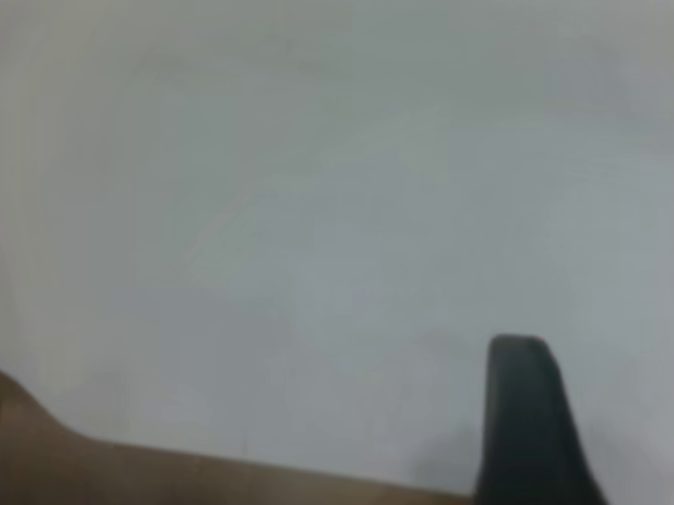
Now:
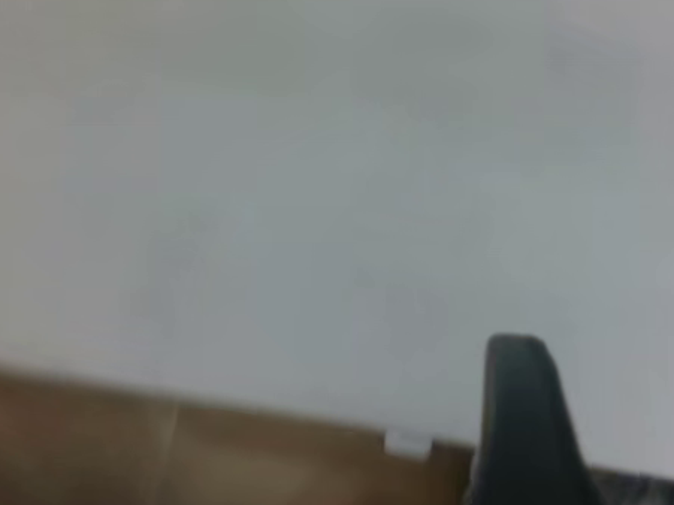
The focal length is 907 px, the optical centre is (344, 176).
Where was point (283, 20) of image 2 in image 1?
[342, 94]
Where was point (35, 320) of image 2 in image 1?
[118, 404]
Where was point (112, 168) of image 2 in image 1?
[184, 250]
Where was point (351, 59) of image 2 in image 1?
[412, 129]
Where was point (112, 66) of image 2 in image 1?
[180, 150]
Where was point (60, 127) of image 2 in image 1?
[133, 213]
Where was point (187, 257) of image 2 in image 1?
[260, 337]
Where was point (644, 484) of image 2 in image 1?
out of view
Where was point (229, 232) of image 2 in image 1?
[299, 309]
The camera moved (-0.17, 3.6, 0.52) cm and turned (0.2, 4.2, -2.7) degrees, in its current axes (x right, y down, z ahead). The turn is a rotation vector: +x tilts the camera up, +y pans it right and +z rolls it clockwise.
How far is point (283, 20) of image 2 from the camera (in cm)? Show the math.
Same point in image 1: (342, 94)
Lens distortion: small
Corrected for the turn = (342, 94) rotated by (-0.2, -4.2, 2.7) degrees = (279, 95)
Parallax in y = 95 − 20 = 75 px
Pixels from centre = 95 − 176 = -81 px
Depth = (focal length × move down − pixels from centre × move ahead) / parallax = (907 × 3.6 − (-81) × 0.52) / 75 = (3265.2 − (-42.12)) / 75 = 3307.32 / 75 = 44.1 cm
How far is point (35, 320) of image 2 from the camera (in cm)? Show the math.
Same point in image 1: (118, 404)
Lens distortion: small
Corrected for the turn = (118, 404) rotated by (-0.2, -4.2, 2.7) degrees = (35, 400)
Parallax in y = 400 − 320 = 80 px
Pixels from centre = 400 − 176 = 224 px
Depth = (focal length × move down − pixels from centre × move ahead) / parallax = (907 × 3.6 − 224 × 0.52) / 80 = (3265.2 − 116.48) / 80 = 3148.72 / 80 = 39.4 cm
